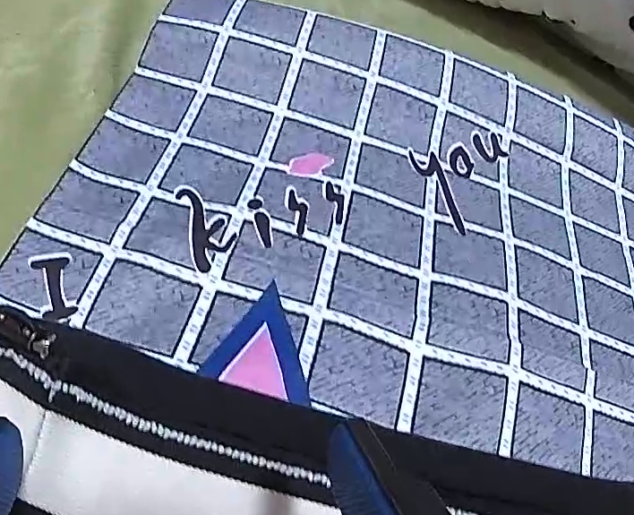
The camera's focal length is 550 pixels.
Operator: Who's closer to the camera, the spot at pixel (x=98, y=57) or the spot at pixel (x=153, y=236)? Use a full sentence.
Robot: Looking at the spot at pixel (x=98, y=57) and the spot at pixel (x=153, y=236), what sits nearer the lens is the spot at pixel (x=153, y=236).
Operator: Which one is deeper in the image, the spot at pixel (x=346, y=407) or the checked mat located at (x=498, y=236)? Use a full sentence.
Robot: For the checked mat located at (x=498, y=236) versus the spot at pixel (x=346, y=407), the deeper object is the checked mat located at (x=498, y=236).
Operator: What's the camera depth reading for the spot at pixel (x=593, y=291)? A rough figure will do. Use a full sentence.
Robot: The range from the camera to the spot at pixel (x=593, y=291) is 25 centimeters.
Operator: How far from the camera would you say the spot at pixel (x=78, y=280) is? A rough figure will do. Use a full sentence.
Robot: The spot at pixel (x=78, y=280) appears at a camera distance of 19 centimeters.
